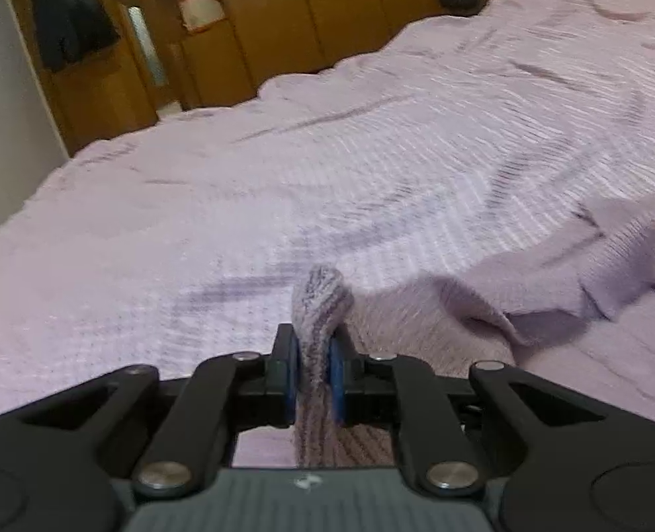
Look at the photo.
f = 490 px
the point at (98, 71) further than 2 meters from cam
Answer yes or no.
yes
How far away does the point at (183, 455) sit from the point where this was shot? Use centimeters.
6.8 centimeters
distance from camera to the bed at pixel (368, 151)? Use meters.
0.628 meters
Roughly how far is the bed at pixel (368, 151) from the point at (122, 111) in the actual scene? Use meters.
2.654 meters
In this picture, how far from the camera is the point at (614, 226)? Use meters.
0.325 meters
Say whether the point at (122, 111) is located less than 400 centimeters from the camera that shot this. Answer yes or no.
yes
